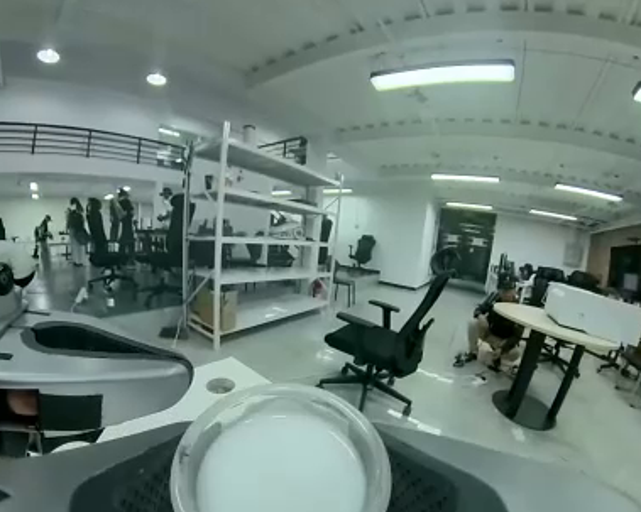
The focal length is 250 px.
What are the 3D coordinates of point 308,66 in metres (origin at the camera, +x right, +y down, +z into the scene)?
(-0.066, -1.783, 2.197)

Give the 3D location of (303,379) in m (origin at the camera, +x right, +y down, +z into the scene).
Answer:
(-0.114, 0.935, 1.790)

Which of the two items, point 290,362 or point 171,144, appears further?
point 171,144

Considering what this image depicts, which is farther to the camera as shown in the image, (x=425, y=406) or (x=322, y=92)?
(x=322, y=92)

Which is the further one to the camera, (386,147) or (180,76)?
(386,147)

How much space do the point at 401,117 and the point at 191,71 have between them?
2710mm

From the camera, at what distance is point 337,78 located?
2.676 metres

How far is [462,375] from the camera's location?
6.800 ft

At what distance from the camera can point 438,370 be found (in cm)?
216.8

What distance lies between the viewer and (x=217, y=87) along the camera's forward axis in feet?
9.054

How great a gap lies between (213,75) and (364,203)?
4851 mm

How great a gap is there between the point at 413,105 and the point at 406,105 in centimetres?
8.4

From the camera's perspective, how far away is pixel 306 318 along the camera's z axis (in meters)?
3.269

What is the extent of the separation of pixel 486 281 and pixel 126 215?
8.741 m

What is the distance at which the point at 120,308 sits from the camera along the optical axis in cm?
202.8

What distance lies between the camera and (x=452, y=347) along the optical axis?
277.2 centimetres

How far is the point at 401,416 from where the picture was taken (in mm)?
1454
